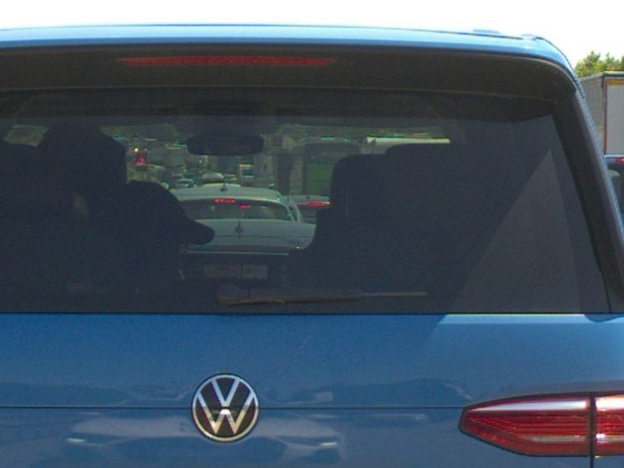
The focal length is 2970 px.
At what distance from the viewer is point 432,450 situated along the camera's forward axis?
18.6ft

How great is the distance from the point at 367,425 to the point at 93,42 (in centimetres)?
98

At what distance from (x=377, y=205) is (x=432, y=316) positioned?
0.28 m

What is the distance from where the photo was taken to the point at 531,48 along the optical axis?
6.04 m

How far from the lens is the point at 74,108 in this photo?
5.72m

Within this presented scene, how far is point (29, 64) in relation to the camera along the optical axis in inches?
223

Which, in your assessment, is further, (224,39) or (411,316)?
(224,39)

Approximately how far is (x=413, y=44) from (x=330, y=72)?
2.44 feet

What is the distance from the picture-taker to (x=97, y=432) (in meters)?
5.61

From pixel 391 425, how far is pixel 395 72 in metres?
0.67

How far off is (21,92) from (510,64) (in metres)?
0.96

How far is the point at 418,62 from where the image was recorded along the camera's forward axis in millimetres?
5721

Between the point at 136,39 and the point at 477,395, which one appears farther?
the point at 136,39

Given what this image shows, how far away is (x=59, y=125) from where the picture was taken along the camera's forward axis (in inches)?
224

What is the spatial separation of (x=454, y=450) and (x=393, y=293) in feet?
1.04

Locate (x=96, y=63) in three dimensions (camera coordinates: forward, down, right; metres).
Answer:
(5.63, -0.32, -0.41)

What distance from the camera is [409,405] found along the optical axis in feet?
18.5

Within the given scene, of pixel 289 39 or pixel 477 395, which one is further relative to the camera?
pixel 289 39

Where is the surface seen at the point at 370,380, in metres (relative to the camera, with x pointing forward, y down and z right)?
(5.65, 0.28, 0.11)

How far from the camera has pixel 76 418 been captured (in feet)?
18.4

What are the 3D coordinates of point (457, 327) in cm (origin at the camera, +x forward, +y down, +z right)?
(561, 17, 27)
